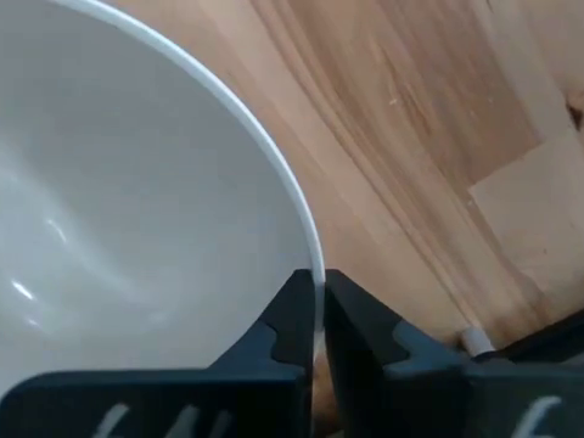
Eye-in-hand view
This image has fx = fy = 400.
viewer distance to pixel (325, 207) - 16.6 centimetres
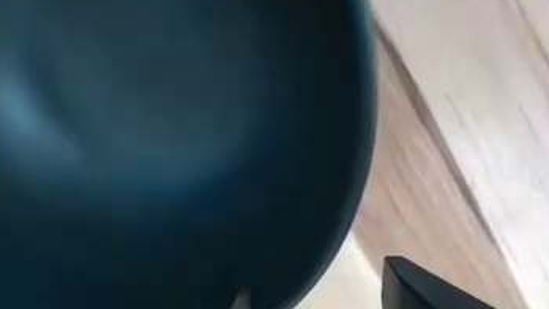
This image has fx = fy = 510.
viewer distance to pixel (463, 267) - 18.0 centimetres
